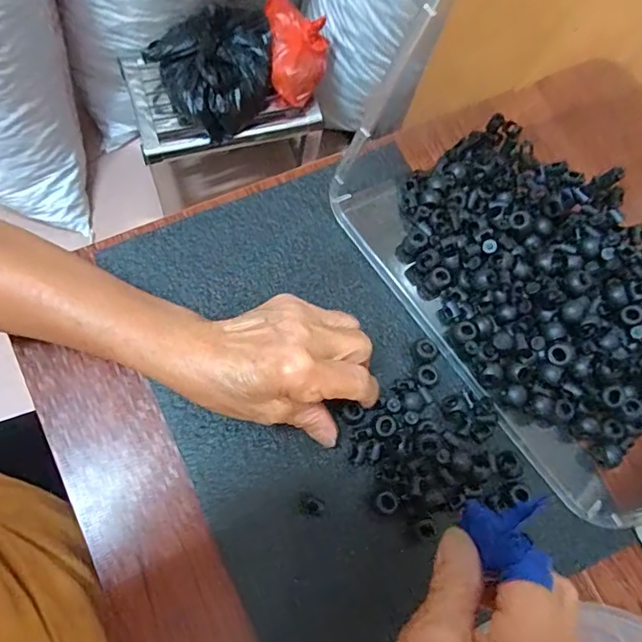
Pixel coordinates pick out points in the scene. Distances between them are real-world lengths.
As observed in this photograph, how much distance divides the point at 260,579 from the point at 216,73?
2.288 ft

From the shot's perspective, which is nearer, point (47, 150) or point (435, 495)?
point (435, 495)

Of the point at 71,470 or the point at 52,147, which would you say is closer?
the point at 71,470

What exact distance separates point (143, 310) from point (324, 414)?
0.125 meters

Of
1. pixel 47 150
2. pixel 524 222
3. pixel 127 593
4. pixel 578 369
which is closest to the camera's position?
pixel 127 593

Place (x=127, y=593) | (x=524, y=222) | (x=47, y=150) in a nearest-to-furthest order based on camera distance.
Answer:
(x=127, y=593), (x=524, y=222), (x=47, y=150)

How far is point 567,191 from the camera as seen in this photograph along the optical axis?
388mm

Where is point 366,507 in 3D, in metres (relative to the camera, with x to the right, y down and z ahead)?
(0.029, 0.122, 0.318)

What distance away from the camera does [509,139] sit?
0.407 metres

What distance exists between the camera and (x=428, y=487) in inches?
12.40

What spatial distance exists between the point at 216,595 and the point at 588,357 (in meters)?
0.292

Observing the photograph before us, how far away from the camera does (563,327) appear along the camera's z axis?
348 millimetres

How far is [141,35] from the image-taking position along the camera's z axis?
0.826m

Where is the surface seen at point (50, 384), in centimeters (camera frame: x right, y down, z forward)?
(-18.4, 4.3, 32.6)

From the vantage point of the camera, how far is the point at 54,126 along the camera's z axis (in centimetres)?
82.5

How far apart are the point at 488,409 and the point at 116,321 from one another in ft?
0.808

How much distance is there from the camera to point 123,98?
922mm

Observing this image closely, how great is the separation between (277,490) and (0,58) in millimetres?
729

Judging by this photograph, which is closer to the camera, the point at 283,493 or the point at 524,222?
the point at 283,493

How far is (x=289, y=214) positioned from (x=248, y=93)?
0.490 m

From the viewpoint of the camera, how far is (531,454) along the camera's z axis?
0.339 metres

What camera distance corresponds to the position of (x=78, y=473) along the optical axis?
1.038 ft

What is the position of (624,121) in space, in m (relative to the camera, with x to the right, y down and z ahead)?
(0.252, -0.164, 0.448)
